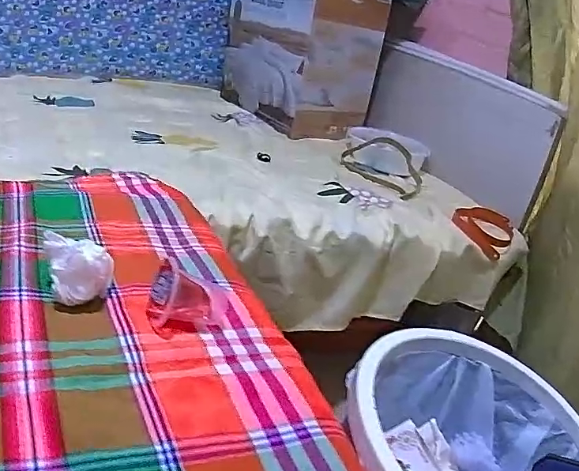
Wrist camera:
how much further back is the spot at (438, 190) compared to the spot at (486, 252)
Approximately 9.4 inches
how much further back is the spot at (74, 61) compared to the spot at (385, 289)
Approximately 17.6 inches
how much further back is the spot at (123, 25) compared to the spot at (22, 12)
Approximately 7.8 inches
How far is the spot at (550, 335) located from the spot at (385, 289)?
Approximately 18.8 inches
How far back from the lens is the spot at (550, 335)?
Approximately 40.1 inches
